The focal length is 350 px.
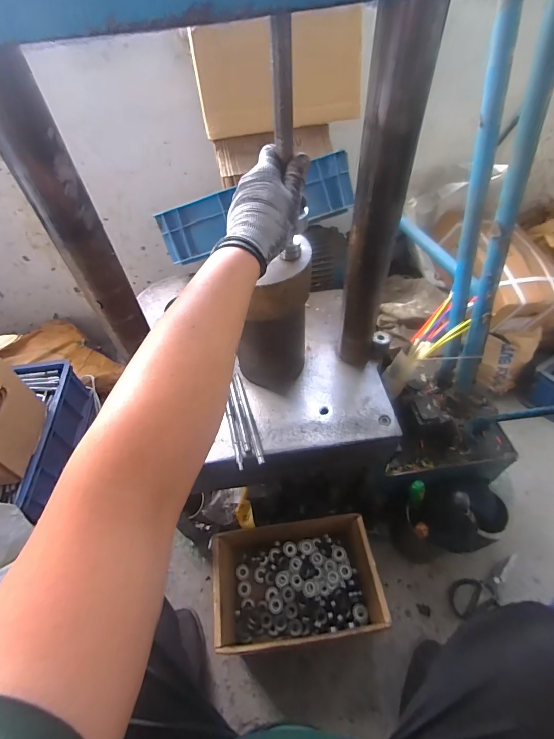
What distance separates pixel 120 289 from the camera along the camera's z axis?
1.635 ft

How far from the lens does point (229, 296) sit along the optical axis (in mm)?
326

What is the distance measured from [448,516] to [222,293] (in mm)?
671

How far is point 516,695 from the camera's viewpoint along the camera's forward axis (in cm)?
40.6

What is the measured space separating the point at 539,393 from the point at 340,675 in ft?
2.900

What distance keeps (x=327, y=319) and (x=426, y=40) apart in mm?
488

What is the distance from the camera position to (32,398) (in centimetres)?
77.4

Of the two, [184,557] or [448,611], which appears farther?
[184,557]

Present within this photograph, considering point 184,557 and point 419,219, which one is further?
point 419,219

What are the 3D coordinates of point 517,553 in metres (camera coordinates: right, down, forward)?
(0.558, 0.423, 0.865)

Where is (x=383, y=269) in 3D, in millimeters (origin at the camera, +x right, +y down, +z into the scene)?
(162, -155, 529)

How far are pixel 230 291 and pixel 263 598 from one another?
29.38 inches

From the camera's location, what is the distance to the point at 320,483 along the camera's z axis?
0.947m

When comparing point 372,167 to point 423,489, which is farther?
point 423,489

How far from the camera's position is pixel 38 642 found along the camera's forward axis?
17.9cm

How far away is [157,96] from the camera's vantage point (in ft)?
2.512

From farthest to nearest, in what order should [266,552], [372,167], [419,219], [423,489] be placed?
[419,219], [266,552], [423,489], [372,167]

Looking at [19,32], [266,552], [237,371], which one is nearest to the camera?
[19,32]

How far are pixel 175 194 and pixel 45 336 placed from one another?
0.615 metres

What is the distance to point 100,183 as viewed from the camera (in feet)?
2.795

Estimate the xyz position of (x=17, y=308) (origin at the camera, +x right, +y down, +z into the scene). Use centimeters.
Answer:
(-89.5, -21.5, 115.7)

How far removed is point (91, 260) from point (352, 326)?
0.427m

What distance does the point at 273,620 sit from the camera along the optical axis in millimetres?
768
